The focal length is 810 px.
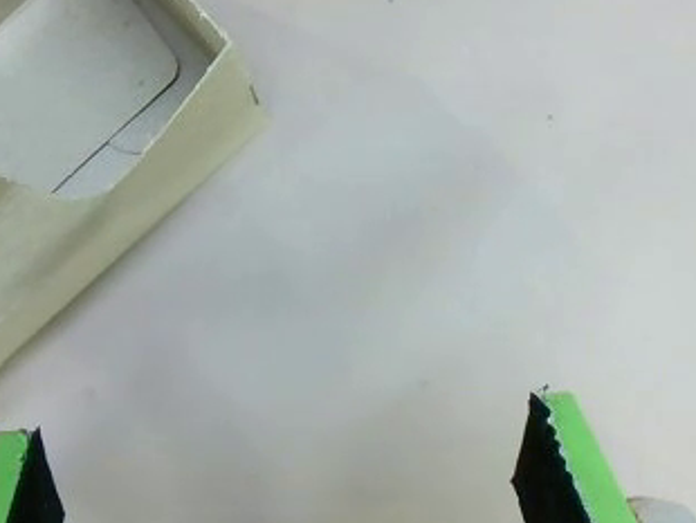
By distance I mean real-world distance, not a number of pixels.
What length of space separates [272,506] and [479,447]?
6.3 centimetres

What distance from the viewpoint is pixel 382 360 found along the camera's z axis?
9.28 inches

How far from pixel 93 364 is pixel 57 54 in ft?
0.32

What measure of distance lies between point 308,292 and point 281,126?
4.9 cm

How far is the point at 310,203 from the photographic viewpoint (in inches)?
9.32

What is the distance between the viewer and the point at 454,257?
0.774ft

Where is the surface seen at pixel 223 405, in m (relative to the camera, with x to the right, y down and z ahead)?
(-0.036, 0.043, 0.236)

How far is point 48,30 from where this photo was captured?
238 millimetres

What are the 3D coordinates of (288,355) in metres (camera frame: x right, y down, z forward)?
(-0.017, 0.027, 0.236)

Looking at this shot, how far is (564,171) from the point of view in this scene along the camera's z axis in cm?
23.6

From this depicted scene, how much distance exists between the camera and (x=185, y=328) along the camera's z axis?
0.776 feet

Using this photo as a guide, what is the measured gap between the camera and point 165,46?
0.24 metres

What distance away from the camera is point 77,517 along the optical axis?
0.774ft

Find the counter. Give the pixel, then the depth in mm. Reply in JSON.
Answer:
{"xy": [600, 19], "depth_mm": 237}

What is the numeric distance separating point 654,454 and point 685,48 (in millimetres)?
125
